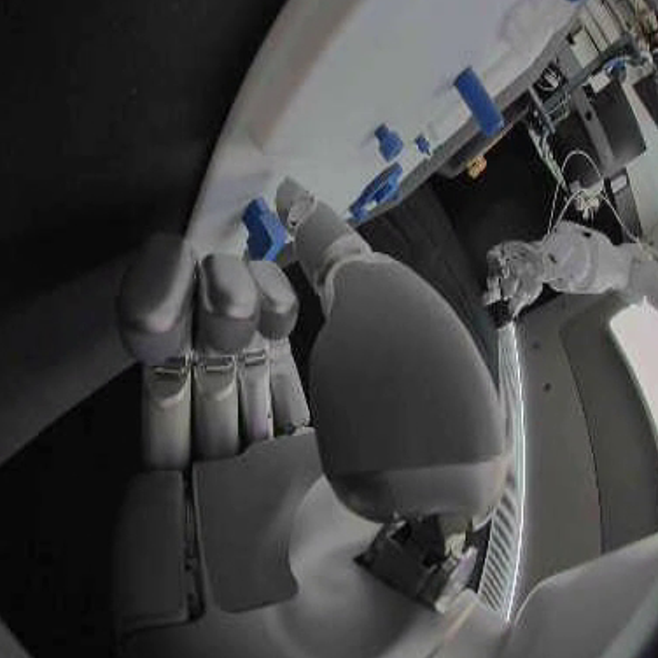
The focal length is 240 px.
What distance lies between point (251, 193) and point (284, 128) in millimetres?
53

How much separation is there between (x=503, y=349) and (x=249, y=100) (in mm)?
3458

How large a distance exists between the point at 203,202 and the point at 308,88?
0.061 meters

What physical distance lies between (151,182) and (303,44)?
63 mm

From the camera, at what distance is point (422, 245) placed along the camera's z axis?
5.272 feet

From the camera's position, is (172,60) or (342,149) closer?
(172,60)

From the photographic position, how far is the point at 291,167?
0.115m

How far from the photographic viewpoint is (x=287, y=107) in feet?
0.188

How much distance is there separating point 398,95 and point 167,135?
0.328ft

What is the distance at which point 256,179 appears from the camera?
0.336 ft

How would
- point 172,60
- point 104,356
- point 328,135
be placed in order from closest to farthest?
point 172,60 → point 328,135 → point 104,356

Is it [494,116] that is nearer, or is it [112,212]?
[112,212]

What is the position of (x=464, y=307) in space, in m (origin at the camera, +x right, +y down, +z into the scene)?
(1.230, -0.132, 1.957)

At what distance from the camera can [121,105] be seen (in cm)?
3.3

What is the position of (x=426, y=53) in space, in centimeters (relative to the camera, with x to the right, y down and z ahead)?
(4.3, -8.9, 6.6)

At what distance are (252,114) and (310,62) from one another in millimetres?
24

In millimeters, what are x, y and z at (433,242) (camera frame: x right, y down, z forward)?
(859, -547, 1781)

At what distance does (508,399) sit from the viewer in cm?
207.8

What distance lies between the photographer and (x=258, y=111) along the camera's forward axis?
0.060m

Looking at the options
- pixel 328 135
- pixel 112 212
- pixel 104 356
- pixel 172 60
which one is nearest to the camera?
pixel 172 60

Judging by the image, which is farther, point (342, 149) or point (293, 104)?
point (342, 149)

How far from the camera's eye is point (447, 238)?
211.9cm

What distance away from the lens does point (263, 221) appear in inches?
4.60
